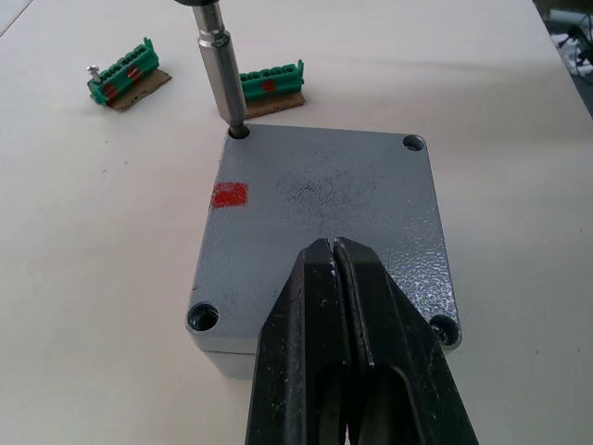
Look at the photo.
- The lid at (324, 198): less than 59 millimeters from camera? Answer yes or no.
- no
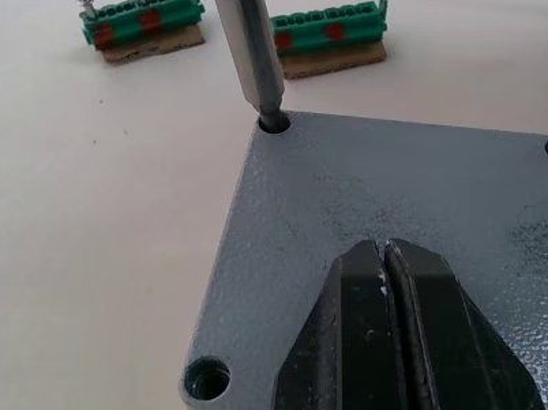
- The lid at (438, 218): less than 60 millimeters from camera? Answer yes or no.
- no
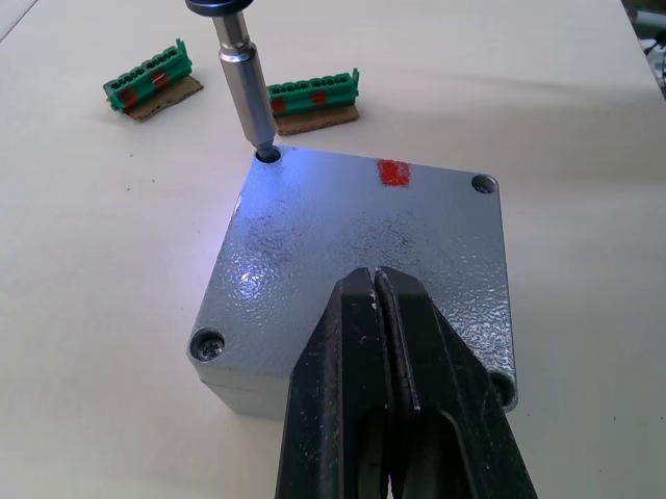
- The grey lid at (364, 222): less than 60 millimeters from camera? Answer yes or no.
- no
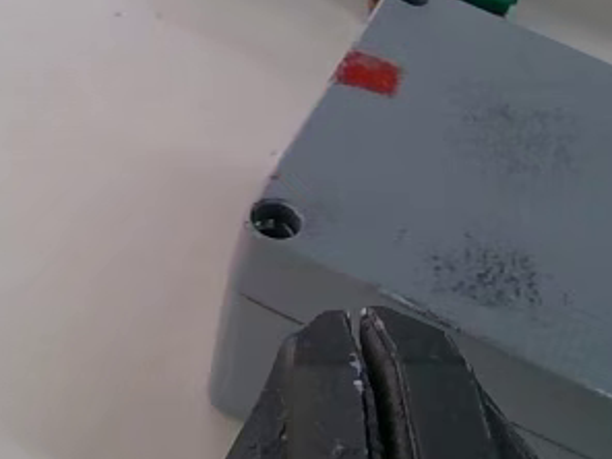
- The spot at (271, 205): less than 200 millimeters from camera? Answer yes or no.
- yes
